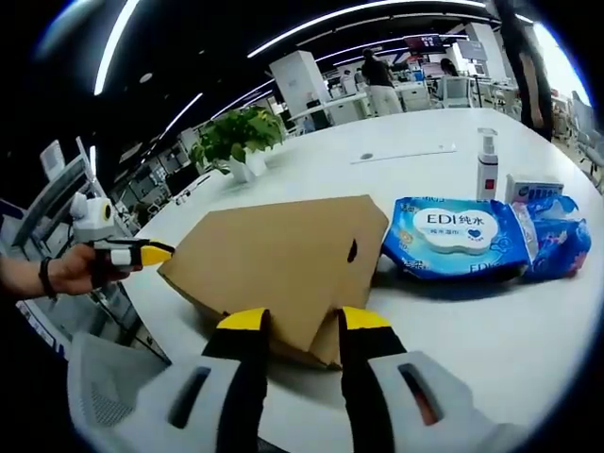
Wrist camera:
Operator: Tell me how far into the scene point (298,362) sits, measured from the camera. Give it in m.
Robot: 0.165
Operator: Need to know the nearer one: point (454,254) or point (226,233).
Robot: point (454,254)
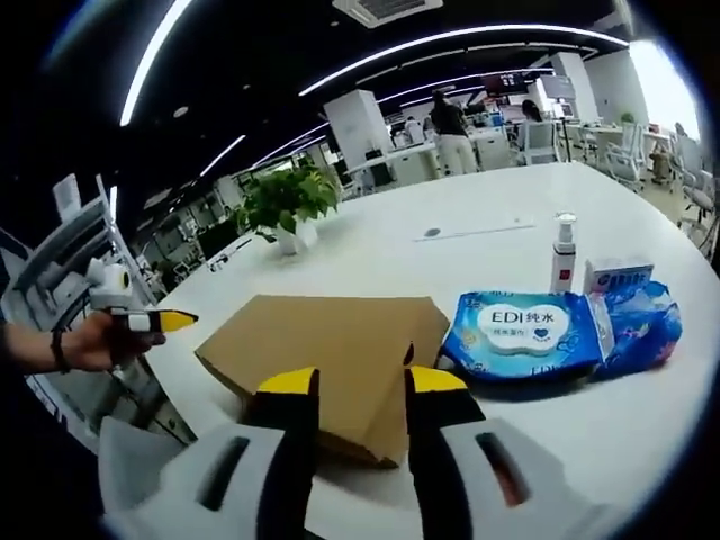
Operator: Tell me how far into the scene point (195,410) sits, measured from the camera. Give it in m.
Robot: 0.287
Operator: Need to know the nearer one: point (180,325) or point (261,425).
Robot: point (261,425)
